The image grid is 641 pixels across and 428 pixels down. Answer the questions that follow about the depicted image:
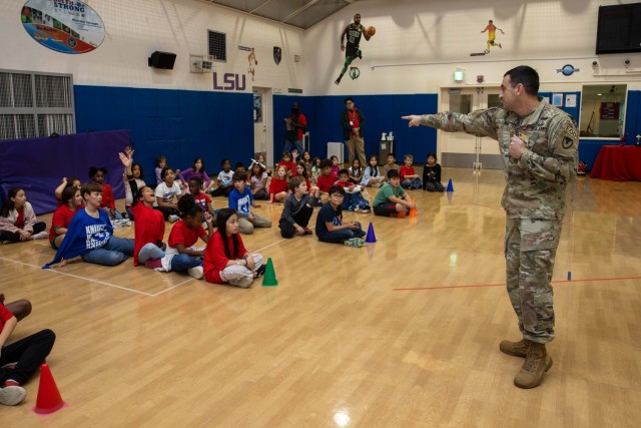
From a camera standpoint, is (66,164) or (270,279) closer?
(270,279)

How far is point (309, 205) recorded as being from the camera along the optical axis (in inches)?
344

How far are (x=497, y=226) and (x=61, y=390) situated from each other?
24.8 feet

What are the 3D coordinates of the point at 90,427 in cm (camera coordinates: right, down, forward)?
(-144, 134, 339)

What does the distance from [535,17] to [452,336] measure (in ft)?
50.5

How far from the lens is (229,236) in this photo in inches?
244

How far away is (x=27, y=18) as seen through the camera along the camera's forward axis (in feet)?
36.5

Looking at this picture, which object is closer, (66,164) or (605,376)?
(605,376)

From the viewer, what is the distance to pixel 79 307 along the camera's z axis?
557cm

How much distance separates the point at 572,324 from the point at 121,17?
12285 mm

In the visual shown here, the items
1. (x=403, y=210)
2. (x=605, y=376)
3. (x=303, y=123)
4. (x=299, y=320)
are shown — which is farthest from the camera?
(x=303, y=123)

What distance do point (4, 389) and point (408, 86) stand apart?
1755 cm

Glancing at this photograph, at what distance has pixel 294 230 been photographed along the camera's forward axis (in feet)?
28.6

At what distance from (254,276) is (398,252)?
2333mm

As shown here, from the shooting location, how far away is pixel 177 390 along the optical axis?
3.85 meters

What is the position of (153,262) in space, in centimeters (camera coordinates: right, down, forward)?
(-215, 62, 698)

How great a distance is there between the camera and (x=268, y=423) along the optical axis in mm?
3416

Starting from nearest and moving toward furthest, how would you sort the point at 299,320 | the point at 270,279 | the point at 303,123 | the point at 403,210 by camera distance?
the point at 299,320, the point at 270,279, the point at 403,210, the point at 303,123

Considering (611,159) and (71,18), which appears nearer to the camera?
(71,18)

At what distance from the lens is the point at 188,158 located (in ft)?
51.6

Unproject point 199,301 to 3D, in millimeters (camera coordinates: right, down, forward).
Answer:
(-1279, 923, 5734)

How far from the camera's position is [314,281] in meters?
6.39

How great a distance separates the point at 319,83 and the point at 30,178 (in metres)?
12.5
